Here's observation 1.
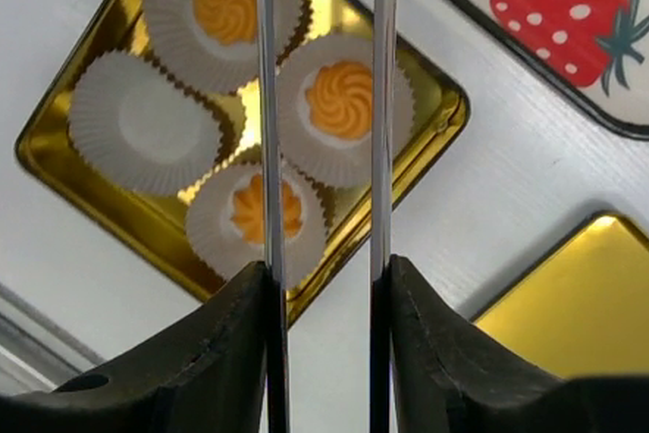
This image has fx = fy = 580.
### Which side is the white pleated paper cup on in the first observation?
left

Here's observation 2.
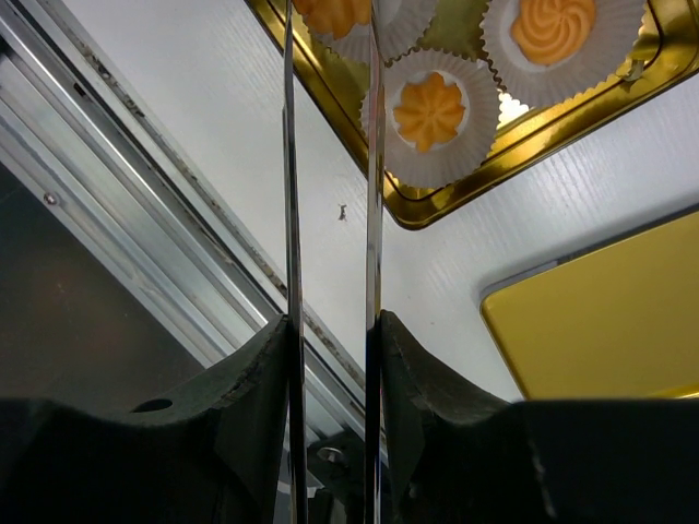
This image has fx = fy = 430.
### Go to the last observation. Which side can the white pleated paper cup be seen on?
right

